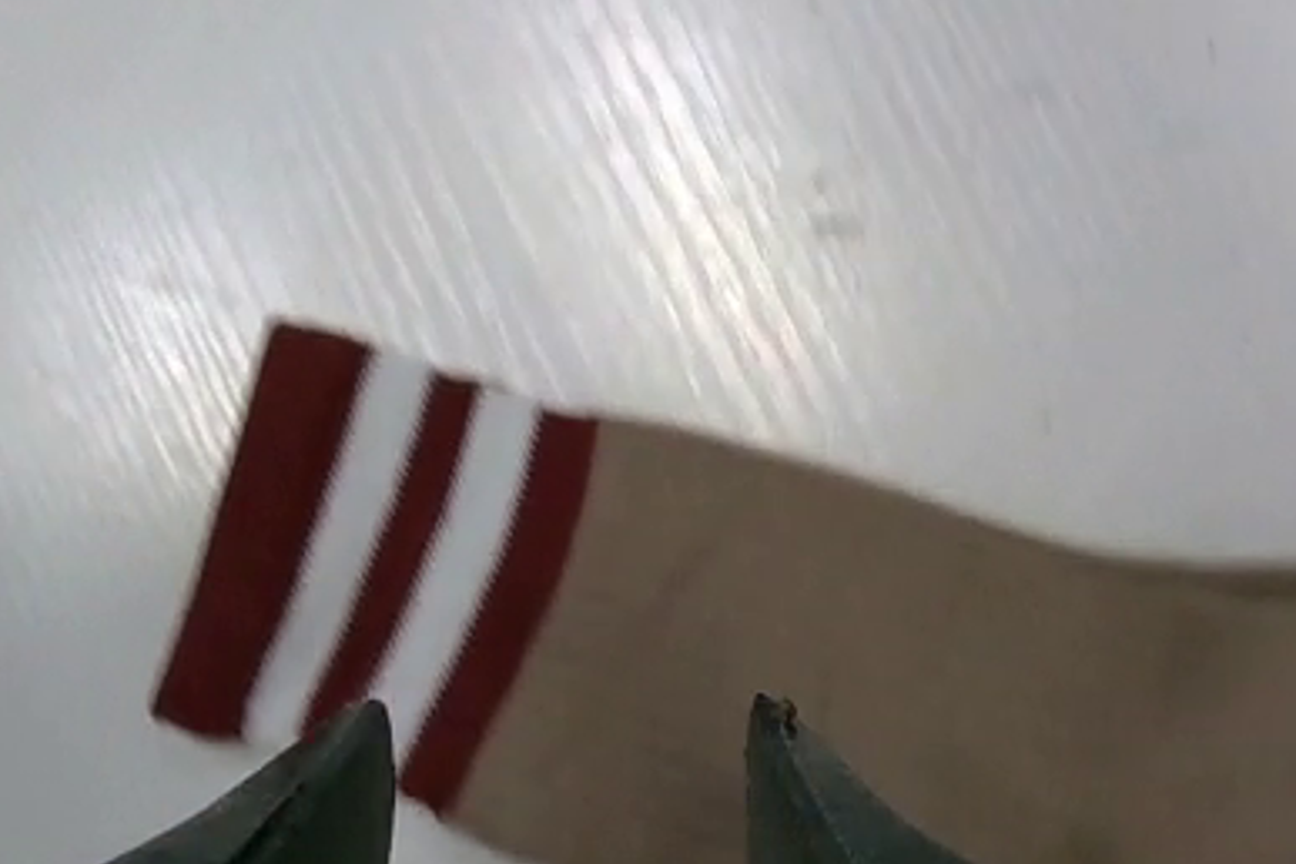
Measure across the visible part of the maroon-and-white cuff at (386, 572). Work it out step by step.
Actual size ≈ 5.9 cm
Endpoints: (214, 517), (540, 621)
Size in the image = √((540 - 214)² + (621 - 517)²) = 342 px
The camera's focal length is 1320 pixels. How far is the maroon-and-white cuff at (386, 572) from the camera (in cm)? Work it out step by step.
Distance = focal length × actual size / size in the image = 1320 × 5.9 / 342 = 22.8 cm
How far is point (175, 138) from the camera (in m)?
0.23
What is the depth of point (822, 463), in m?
0.23
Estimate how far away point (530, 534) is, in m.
0.22
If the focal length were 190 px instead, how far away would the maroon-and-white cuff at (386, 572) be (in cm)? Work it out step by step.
Distance = focal length × actual size / size in the image = 190 × 5.9 / 342 = 3.3 cm
